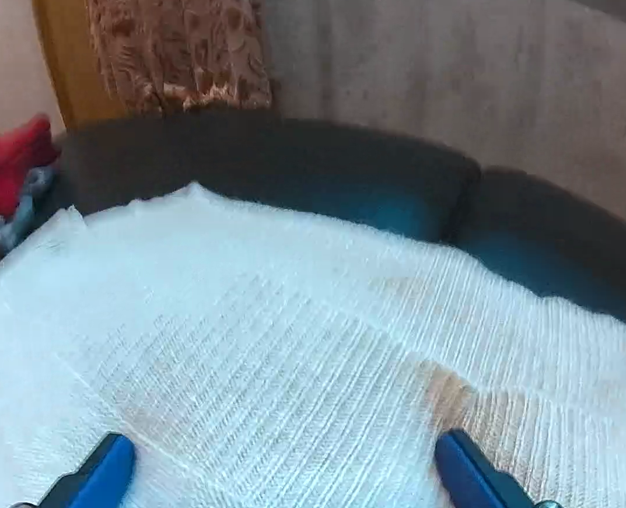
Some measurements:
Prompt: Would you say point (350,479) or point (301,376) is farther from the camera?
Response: Point (301,376).

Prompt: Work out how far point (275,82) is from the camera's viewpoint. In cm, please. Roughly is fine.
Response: Roughly 69 cm.

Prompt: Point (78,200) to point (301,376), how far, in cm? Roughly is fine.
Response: Roughly 34 cm.

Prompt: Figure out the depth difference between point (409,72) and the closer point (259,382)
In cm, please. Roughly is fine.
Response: Roughly 41 cm.

